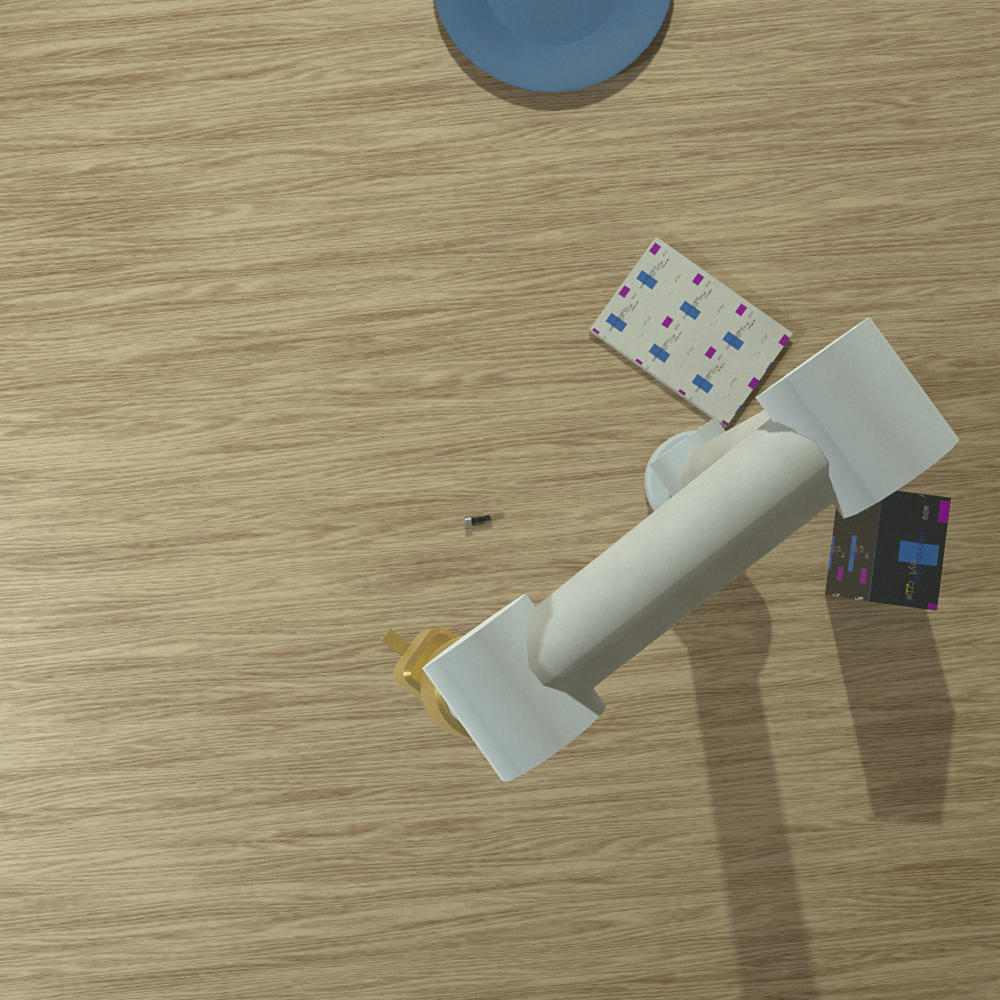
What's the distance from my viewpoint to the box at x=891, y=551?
Its depth is about 1.28 m.
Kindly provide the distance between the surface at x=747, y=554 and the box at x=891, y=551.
I'd say 0.52 m.
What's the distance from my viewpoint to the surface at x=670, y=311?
I'd say 1.47 m.
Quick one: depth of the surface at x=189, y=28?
That's 1.49 m.
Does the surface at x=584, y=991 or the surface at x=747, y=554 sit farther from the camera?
My answer is the surface at x=584, y=991.
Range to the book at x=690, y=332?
It's 1.46 m away.
